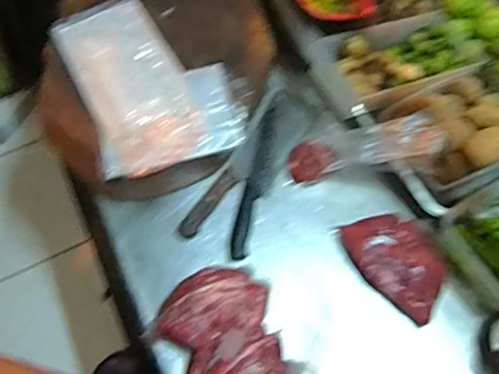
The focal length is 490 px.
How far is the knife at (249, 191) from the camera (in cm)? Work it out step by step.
Opposite edges: (274, 104), (235, 261)
True span across the view ≈ 26.6 cm
Span in the image = √((274 - 235)² + (261 - 104)²) = 162 px
Depth = focal length × true span / span in the image = 490 × 26.6 / 162 = 80.5 cm
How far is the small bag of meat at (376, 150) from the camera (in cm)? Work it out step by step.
Opposite edges: (287, 165), (443, 130)
True span across the view ≈ 24.8 cm
Span in the image = √((443 - 287)² + (165 - 130)²) = 160 px
Depth = focal length × true span / span in the image = 490 × 24.8 / 160 = 76.0 cm
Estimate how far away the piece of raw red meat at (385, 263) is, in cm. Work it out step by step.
Opposite edges: (337, 230), (431, 314)
True span across the view ≈ 18.5 cm
Span in the image = √((431 - 337)² + (314 - 230)²) = 126 px
Depth = focal length × true span / span in the image = 490 × 18.5 / 126 = 71.9 cm
